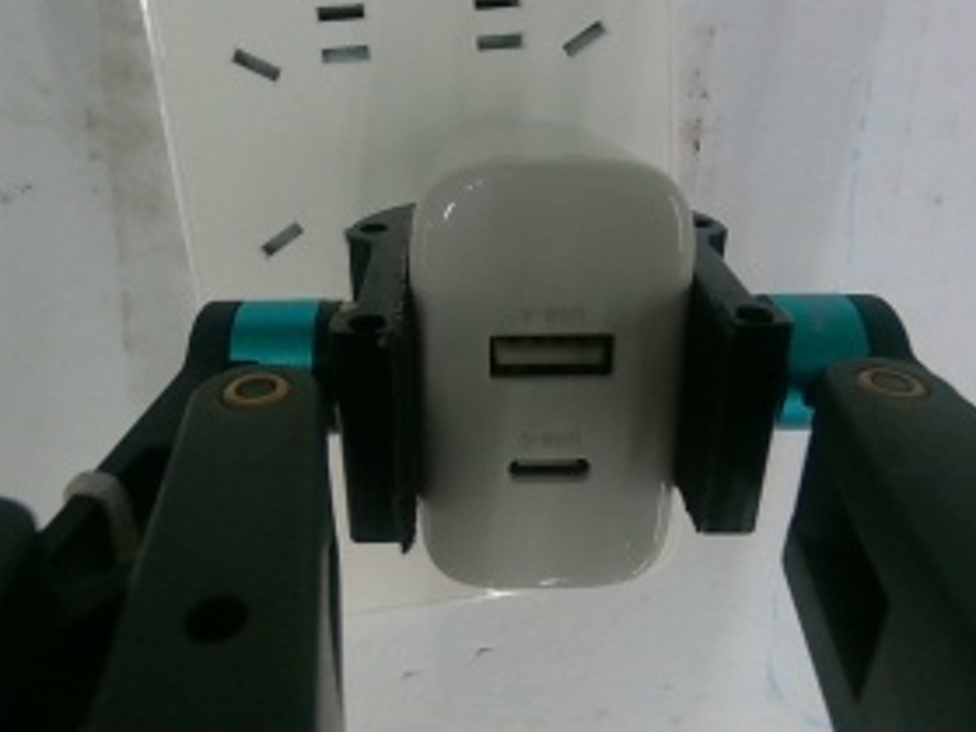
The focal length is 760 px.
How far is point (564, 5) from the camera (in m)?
0.12
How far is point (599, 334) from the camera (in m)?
0.07
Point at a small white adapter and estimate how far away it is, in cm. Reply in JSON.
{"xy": [554, 236], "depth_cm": 7.0}
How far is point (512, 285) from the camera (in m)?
0.07
